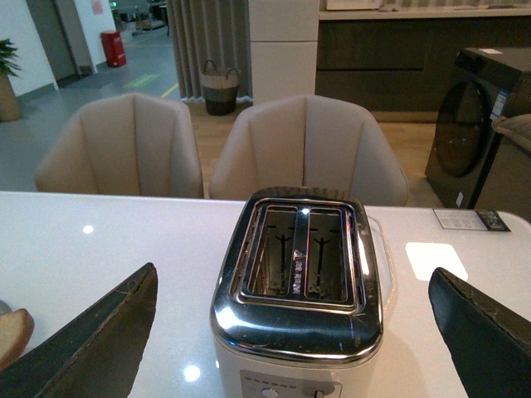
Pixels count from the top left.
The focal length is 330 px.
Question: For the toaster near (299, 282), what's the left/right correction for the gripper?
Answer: Right 2.3 centimeters.

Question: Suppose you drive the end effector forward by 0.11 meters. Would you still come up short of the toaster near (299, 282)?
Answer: Yes.

